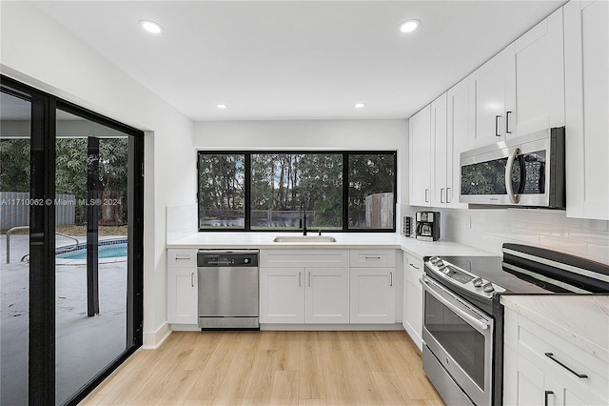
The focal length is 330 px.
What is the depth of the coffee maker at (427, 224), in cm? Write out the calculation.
Endpoints: (427, 211), (427, 240)
Physical size: about 31.5 cm
Size in pixels = 240 - 211 = 29 px
Distance = focal length * physical size / size in pixels = 330 * 31.5 / 29 = 358.4 cm
